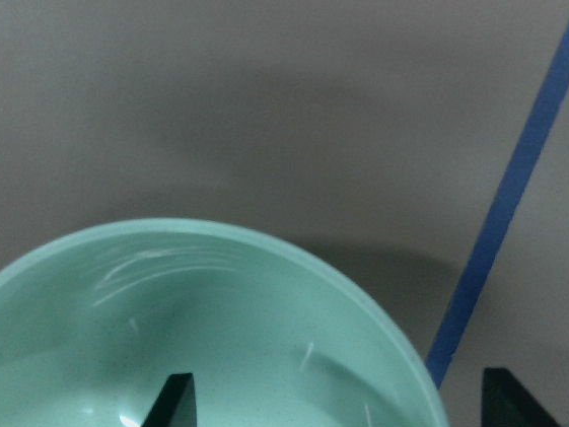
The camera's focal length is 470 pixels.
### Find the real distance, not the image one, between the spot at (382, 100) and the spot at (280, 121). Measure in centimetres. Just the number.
4.0

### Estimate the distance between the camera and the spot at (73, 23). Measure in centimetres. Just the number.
18.3

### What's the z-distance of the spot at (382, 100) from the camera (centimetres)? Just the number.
17.8

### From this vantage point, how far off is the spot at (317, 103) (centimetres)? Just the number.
18.0

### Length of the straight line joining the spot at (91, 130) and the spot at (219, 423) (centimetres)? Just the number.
12.8

